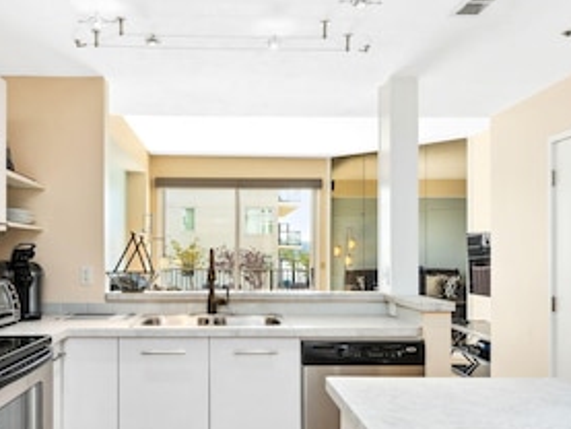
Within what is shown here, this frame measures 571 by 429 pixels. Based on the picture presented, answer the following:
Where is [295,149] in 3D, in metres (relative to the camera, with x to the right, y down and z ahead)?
(0.08, -0.78, 7.00)

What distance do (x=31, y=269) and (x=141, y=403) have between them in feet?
3.45

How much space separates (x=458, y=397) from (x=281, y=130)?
467 centimetres

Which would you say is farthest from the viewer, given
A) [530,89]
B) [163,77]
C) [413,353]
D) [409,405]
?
[530,89]

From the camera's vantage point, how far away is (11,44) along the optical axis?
2.73 m

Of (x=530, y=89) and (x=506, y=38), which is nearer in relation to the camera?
(x=506, y=38)

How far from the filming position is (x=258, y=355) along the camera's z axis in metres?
2.69

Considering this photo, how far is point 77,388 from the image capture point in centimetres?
258

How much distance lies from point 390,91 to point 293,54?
0.77 m

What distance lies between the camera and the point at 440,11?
2.66 metres

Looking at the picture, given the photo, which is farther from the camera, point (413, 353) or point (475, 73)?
point (475, 73)

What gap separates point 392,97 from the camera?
11.6 feet

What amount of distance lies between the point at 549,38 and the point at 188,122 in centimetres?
327

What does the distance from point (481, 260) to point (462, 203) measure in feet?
5.12

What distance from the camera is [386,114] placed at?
360cm

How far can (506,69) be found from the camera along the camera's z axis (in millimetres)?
3522

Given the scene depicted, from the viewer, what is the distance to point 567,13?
2766mm

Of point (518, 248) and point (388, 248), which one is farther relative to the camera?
point (518, 248)

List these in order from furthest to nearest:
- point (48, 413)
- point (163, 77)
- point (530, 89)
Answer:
point (530, 89) > point (163, 77) > point (48, 413)

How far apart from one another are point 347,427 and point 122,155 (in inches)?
188

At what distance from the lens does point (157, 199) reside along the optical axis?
730cm

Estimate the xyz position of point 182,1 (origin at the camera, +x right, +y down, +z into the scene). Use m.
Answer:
(-0.46, -0.91, 2.42)

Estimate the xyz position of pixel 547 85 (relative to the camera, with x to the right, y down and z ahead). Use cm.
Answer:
(166, -81, 390)
